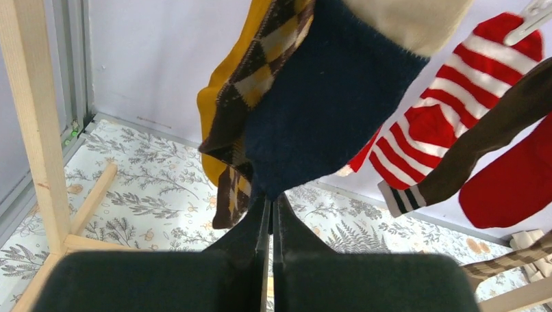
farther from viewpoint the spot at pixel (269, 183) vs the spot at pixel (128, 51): The spot at pixel (128, 51)
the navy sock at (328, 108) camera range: 111 mm
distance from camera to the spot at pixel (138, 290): 31 mm
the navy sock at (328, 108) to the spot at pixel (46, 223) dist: 320 mm
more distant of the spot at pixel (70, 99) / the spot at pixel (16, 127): The spot at pixel (70, 99)
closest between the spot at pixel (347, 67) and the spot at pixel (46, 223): The spot at pixel (347, 67)
